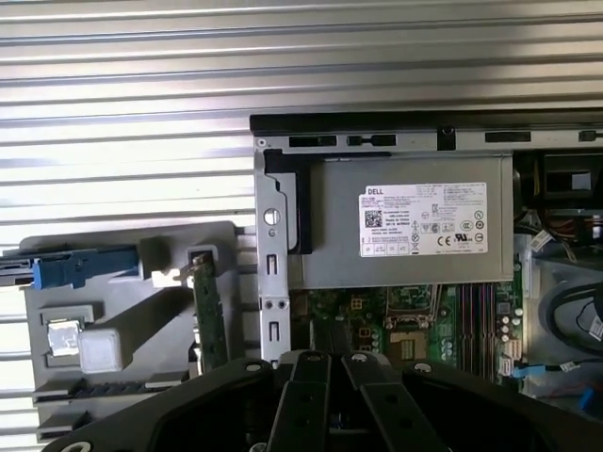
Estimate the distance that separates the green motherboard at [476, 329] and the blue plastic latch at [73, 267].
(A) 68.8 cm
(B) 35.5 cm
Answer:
(B) 35.5 cm
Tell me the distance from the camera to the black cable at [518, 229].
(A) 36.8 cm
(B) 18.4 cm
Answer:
(A) 36.8 cm
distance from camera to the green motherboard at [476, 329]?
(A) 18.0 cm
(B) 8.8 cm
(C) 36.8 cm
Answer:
(C) 36.8 cm
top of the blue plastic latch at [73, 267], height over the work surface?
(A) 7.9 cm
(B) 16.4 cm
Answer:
(B) 16.4 cm
